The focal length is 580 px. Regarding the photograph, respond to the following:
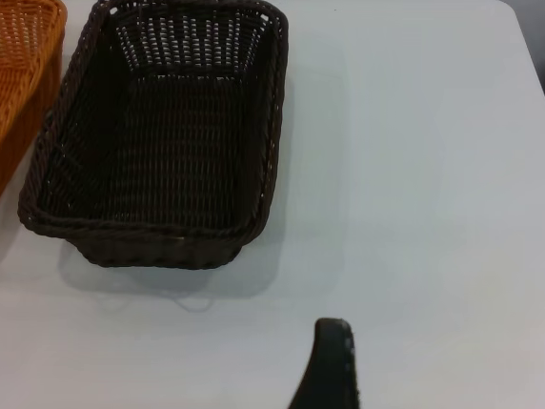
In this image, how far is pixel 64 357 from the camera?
0.474 m

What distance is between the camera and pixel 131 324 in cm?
48.7

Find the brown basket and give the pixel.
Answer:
[10, 81]

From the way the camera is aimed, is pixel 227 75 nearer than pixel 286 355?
No

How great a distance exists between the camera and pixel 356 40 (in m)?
0.653

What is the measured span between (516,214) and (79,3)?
1.845ft

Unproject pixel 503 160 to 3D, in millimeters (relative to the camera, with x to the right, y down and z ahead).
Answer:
(226, -43, 570)

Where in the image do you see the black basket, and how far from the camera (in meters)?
(162,128), 0.611 meters

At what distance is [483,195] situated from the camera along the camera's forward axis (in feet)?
1.800

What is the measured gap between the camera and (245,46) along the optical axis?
24.80 inches

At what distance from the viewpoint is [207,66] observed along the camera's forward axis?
0.651 m

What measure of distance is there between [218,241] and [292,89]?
233 mm

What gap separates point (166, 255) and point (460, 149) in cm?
30.5

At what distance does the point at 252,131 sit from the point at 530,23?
0.449m

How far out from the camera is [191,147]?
0.593 m

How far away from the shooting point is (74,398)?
456mm

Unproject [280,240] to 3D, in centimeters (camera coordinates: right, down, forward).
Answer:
(0.7, 3.3, 52.5)

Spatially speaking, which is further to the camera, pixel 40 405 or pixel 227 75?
pixel 227 75
